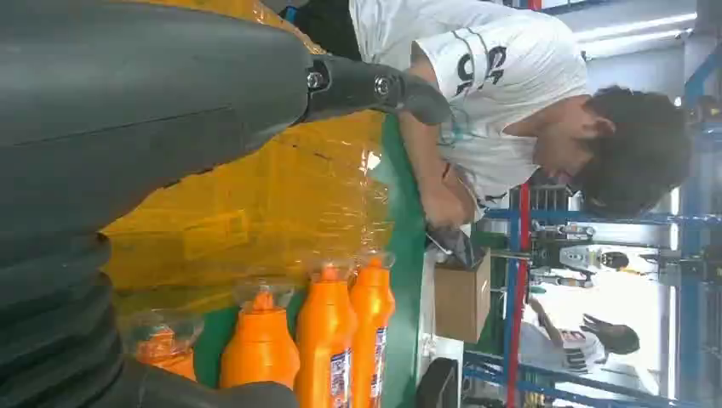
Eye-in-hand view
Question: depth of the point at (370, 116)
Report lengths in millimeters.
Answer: 632 mm.

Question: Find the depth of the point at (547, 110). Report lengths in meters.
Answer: 0.788 m.

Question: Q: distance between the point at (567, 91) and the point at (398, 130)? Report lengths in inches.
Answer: 14.7 in.

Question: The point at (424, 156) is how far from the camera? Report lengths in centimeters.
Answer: 82.0 cm.

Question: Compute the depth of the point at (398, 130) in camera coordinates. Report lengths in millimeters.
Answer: 760 mm.

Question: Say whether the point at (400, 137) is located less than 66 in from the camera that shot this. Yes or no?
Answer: Yes.

